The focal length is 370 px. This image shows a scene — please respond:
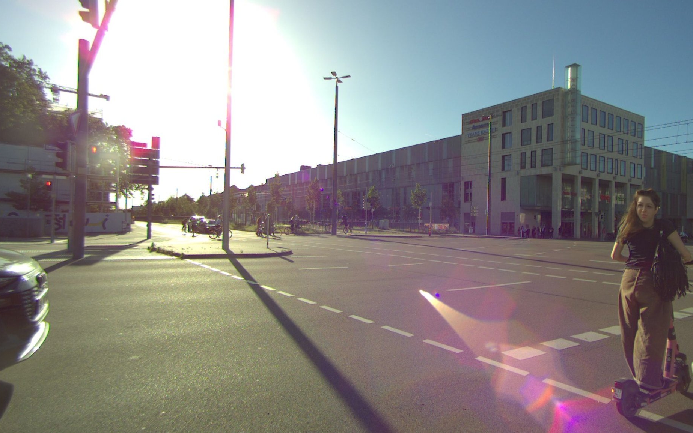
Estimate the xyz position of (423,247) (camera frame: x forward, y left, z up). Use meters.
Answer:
(17.18, -3.59, -1.37)

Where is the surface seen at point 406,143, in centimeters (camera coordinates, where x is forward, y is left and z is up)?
(7951, -1299, 1506)

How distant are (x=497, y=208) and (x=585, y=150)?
15492 mm

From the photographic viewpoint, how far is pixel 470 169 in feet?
214

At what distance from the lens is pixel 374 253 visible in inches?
554

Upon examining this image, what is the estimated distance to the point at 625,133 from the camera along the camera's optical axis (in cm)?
6357

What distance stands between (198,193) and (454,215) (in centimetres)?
5368

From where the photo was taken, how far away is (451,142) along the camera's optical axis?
228 feet

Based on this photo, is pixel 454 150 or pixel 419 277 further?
pixel 454 150

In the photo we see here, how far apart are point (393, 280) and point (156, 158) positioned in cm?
2581

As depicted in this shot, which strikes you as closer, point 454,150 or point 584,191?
point 584,191

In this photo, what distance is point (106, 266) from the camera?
8.81 m

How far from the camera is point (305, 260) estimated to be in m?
11.5

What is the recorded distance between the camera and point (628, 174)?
210 feet

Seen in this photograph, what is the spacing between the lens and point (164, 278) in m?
7.71

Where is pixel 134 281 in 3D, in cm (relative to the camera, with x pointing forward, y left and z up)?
(734, 418, -122)

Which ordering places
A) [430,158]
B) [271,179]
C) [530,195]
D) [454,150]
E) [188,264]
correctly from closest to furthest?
[188,264]
[271,179]
[530,195]
[454,150]
[430,158]

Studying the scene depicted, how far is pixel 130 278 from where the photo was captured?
25.0 ft

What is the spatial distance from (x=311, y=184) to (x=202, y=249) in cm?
2677

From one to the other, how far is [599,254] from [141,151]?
30736 mm

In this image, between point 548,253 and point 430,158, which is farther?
point 430,158

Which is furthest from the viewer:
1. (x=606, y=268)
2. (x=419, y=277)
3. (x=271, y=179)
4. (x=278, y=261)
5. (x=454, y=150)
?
(x=454, y=150)

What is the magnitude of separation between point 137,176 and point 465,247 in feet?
78.8
